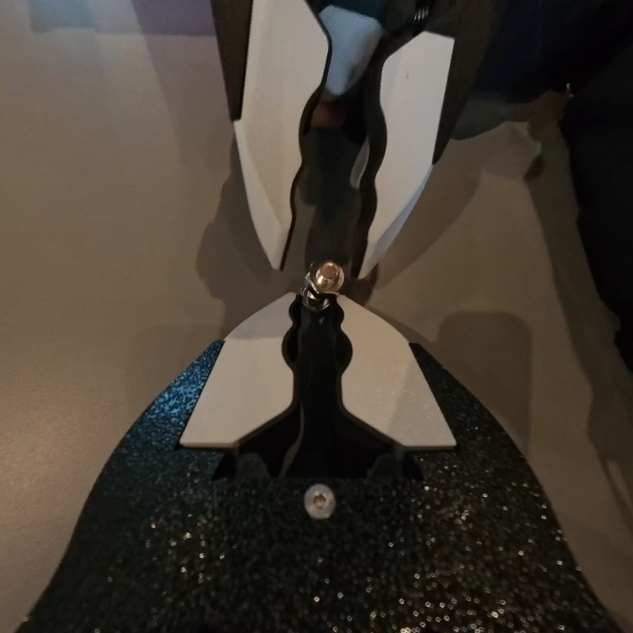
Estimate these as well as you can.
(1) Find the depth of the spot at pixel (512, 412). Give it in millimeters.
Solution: ~148 millimeters
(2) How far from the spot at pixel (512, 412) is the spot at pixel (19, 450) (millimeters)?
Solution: ~237 millimeters
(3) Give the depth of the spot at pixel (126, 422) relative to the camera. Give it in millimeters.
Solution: ~120 millimeters
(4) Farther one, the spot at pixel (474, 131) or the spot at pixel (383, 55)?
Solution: The spot at pixel (474, 131)
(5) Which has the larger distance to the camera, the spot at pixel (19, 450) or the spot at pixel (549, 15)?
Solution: The spot at pixel (549, 15)
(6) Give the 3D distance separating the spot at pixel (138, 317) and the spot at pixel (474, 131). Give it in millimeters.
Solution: ~265 millimeters
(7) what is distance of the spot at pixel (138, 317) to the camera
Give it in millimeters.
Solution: ~132 millimeters
